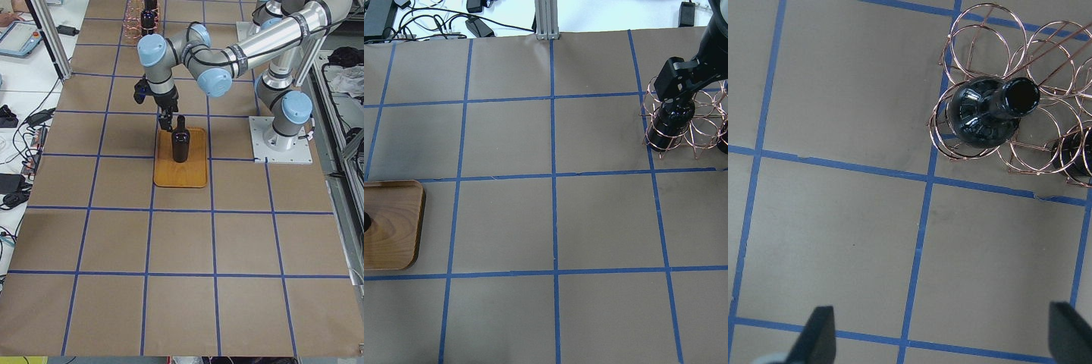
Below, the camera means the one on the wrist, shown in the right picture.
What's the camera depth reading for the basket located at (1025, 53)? Estimated at 0.466 meters.
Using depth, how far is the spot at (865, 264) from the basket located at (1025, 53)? That's roughly 0.366 meters.
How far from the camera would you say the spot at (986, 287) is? The camera is 0.511 meters from the spot at (986, 287).
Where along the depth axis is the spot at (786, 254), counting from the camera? Its depth is about 0.500 meters.
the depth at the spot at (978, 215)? 0.508 meters.
